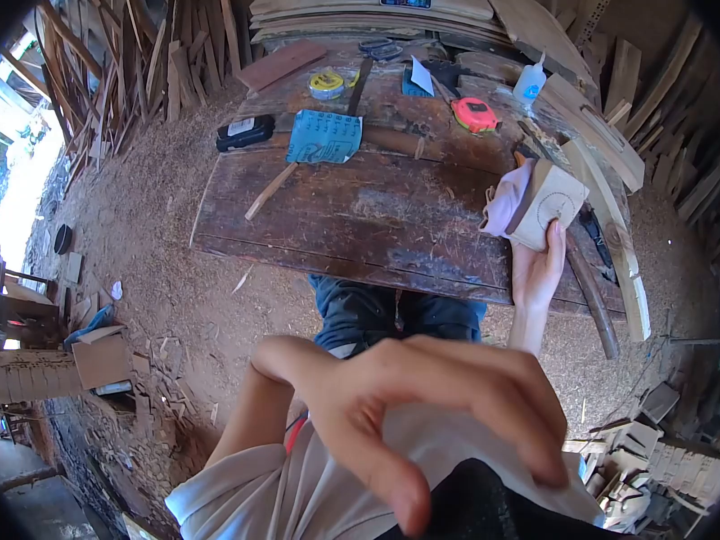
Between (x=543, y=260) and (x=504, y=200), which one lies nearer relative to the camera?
(x=504, y=200)

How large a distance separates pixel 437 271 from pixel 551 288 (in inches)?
6.14

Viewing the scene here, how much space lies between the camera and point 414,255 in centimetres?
36.4

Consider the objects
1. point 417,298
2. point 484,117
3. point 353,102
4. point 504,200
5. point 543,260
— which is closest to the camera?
point 504,200

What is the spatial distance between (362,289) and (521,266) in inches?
14.12

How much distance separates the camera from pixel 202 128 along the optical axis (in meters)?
1.388

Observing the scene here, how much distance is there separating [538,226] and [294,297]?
1124 millimetres

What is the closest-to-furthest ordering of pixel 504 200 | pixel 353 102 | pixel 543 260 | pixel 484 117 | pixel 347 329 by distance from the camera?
pixel 504 200
pixel 543 260
pixel 484 117
pixel 353 102
pixel 347 329

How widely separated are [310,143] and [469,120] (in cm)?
25.9

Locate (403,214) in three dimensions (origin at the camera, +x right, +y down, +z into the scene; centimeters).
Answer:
(6.0, -7.8, 37.8)

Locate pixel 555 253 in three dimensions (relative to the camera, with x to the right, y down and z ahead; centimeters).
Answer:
(22.1, -2.0, 25.4)

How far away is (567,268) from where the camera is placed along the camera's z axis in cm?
34.5

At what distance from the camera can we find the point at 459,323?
0.566 m

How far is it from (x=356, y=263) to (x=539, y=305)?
0.245m

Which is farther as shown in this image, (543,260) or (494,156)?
(494,156)

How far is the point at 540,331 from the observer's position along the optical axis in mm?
302

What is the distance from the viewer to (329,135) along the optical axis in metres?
0.377

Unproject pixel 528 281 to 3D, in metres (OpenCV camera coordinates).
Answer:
(0.215, 0.014, 0.305)

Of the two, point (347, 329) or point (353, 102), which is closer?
point (353, 102)

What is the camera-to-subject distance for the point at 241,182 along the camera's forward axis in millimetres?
386

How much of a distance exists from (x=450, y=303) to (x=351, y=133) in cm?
41.9

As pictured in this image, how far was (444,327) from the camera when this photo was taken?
1.799ft

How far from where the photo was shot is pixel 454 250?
36.0 centimetres
